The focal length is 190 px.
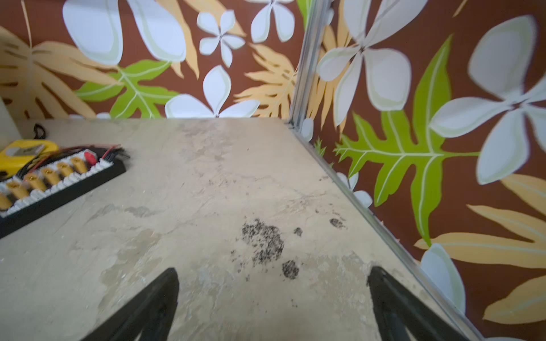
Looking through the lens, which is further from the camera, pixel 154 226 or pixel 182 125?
pixel 182 125

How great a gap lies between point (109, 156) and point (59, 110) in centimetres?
25.0

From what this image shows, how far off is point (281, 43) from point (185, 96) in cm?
25.2

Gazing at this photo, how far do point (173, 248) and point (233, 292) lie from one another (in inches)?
3.09

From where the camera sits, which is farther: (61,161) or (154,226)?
(61,161)

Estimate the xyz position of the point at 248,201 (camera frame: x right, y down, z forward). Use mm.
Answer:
(-33, 43, 273)

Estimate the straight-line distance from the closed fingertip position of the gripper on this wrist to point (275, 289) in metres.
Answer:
0.112

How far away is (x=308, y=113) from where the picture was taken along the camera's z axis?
534mm

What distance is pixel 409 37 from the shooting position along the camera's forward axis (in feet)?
0.917

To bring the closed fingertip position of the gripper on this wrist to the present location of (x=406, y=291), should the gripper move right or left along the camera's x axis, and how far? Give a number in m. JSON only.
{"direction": "right", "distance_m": 0.053}

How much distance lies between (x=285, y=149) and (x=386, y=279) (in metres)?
0.329

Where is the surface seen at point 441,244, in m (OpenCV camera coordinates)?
(0.227, 0.095, 0.259)

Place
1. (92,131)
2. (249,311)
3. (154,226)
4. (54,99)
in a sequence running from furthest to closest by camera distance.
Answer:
(54,99) > (92,131) > (154,226) > (249,311)

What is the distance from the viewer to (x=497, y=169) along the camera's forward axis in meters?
0.205

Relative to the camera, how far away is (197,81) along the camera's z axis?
43.8cm

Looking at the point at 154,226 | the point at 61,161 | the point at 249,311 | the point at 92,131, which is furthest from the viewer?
the point at 92,131

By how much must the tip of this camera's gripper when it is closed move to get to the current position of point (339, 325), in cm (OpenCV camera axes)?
(6.2, 8.1, 7.9)

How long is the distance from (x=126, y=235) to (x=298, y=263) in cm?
18.8

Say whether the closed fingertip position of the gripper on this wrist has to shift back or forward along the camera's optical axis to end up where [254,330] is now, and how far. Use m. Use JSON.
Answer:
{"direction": "forward", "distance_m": 0.067}

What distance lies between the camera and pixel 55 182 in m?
0.227

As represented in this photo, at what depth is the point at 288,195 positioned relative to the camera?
0.966 feet

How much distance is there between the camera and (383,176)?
0.333 m

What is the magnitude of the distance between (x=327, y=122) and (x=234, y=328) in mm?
413

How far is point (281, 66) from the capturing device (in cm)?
48.4

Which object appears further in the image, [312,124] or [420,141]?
[312,124]

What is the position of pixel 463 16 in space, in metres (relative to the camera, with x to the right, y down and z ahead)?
(0.220, -0.165, 0.221)

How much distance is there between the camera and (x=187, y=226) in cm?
22.7
